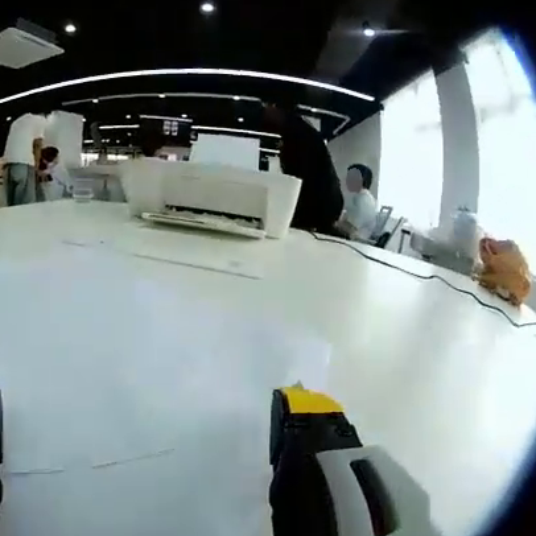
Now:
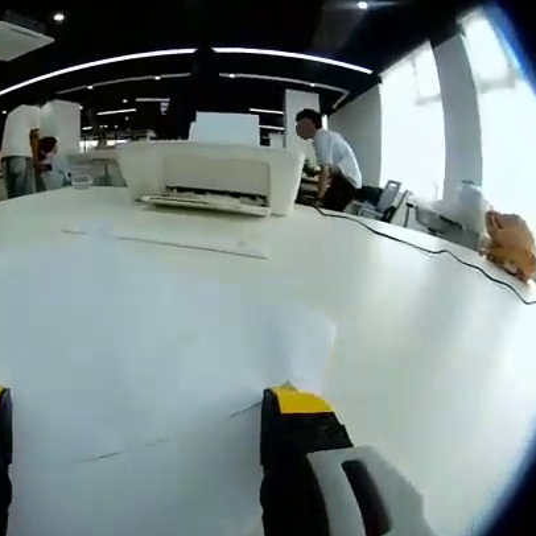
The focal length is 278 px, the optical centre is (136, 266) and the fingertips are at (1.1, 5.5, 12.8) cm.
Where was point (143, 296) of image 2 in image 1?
[135, 312]
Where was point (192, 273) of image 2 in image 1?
[184, 292]
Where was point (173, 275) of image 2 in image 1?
[166, 292]
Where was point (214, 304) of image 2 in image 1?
[205, 323]
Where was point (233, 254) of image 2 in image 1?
[227, 273]
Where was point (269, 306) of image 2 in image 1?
[260, 327]
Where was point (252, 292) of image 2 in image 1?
[244, 312]
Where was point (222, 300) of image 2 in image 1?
[213, 319]
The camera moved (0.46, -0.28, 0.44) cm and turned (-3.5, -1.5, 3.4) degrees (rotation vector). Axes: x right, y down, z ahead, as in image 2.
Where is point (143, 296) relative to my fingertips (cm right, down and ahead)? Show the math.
Match in image 1: (135, 312)
Lens distortion: small
With the camera's turn undone = (135, 312) rotated by (3.5, 1.5, -3.4) degrees = (144, 294)
Disparity in y = 294 - 296 = -2 px, too small to triangulate
Depth by eye ≈ 22.5 cm
Right of the camera = (x - centre x) · depth / focal length = (143 - 136) · 22.5 / 278 = 0.6 cm
Down from the camera = (y - centre y) · depth / focal length = (296 - 266) · 22.5 / 278 = 2.4 cm
Offset = (right, down, depth) - fingertips = (0.6, 2.4, 22.5) - (1.1, 5.5, 12.8) = (-0.5, -3.1, 9.7) cm
Between the fingers? no
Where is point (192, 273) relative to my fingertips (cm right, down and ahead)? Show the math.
Match in image 1: (184, 292)
Lens distortion: small
With the camera's turn undone = (184, 292) rotated by (3.5, 1.5, -3.4) degrees = (192, 272)
Disparity in y = 272 - 273 = -1 px, too small to triangulate
Depth by eye ≈ 26.7 cm
Right of the camera = (x - centre x) · depth / focal length = (192 - 136) · 26.7 / 278 = 5.4 cm
Down from the camera = (y - centre y) · depth / focal length = (273 - 266) · 26.7 / 278 = 0.7 cm
Offset = (right, down, depth) - fingertips = (5.4, 0.7, 26.7) - (1.1, 5.5, 12.8) = (4.3, -4.8, 13.9) cm
Between the fingers? no
